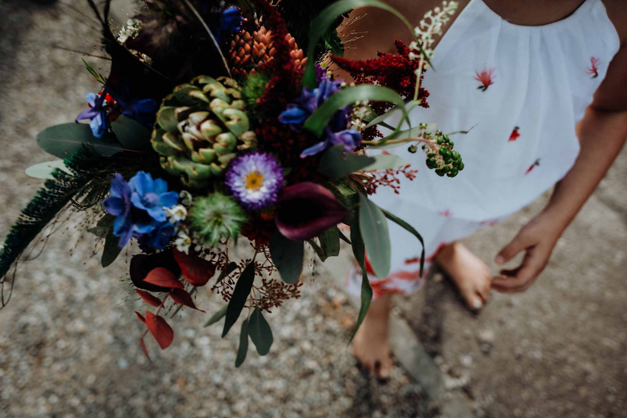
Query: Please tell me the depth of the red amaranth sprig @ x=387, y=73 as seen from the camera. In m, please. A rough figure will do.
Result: 0.38 m.
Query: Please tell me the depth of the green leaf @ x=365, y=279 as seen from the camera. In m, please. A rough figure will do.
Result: 0.42 m.
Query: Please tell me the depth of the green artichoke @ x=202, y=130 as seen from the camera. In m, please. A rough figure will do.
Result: 0.34 m.
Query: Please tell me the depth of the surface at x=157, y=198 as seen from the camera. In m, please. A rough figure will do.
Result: 0.34 m.
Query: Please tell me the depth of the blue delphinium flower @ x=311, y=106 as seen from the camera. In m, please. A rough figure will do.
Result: 0.34 m.
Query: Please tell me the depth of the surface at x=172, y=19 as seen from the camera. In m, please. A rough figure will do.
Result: 0.34 m.
